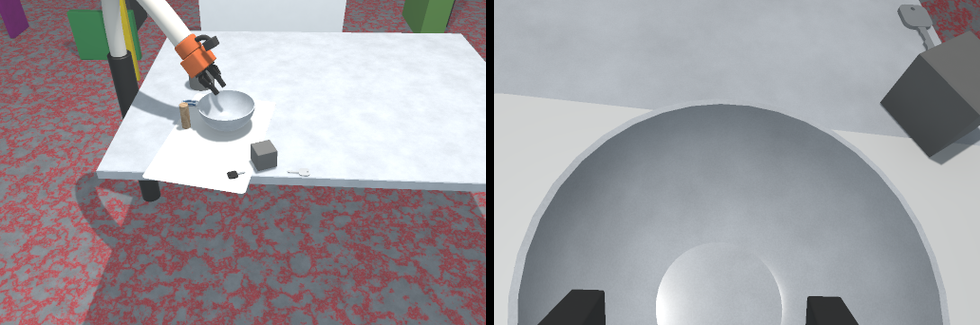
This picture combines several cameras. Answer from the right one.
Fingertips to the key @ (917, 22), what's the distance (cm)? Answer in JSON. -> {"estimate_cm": 33.0}
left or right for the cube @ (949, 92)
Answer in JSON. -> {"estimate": "right"}
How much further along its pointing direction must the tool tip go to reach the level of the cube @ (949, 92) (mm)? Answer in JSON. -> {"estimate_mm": 150}
